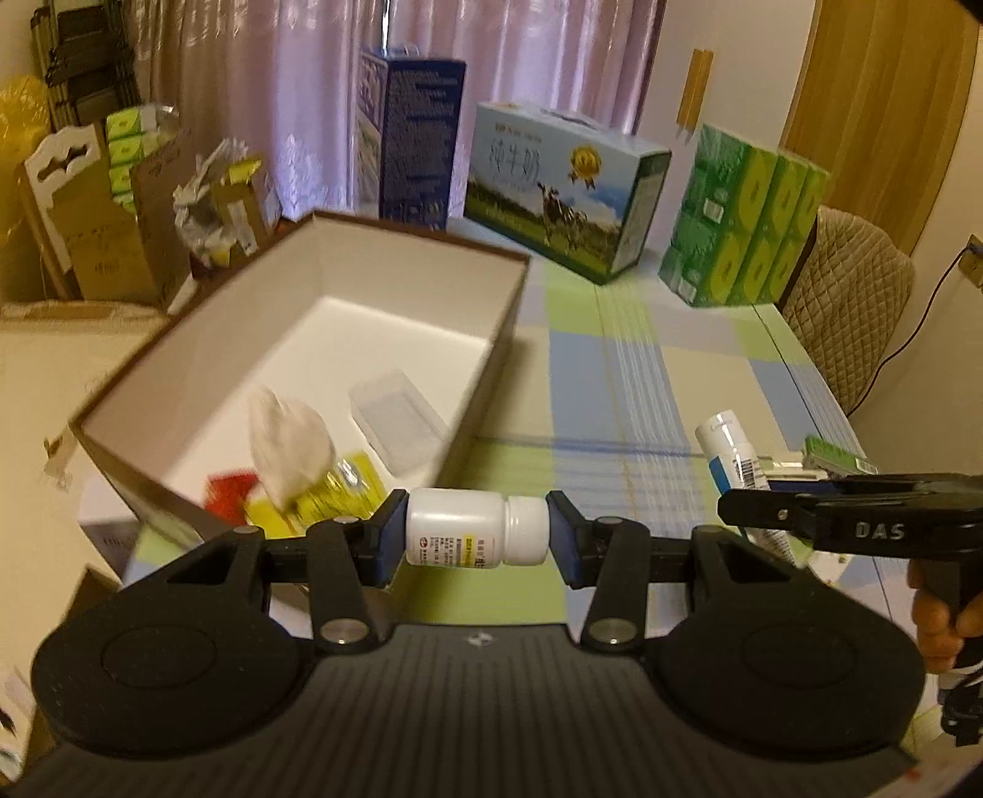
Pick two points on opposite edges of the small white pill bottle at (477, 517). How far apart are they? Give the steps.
Physical size ≈ 2.4 cm
Edge pixels: (476, 568), (479, 490)
Apparent size = √((479 − 476)² + (568 − 490)²) = 78 px
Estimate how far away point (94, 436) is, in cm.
23.3
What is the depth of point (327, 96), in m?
1.242
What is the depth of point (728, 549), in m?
0.083
